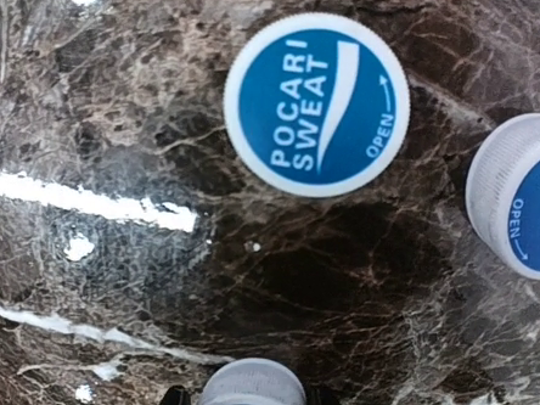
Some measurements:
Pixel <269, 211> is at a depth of 9 cm.
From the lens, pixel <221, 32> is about 7 cm away.
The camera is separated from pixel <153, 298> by 10 cm.
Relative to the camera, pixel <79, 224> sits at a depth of 9 cm.
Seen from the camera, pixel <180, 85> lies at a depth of 8 cm.
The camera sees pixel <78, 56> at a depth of 8 cm.
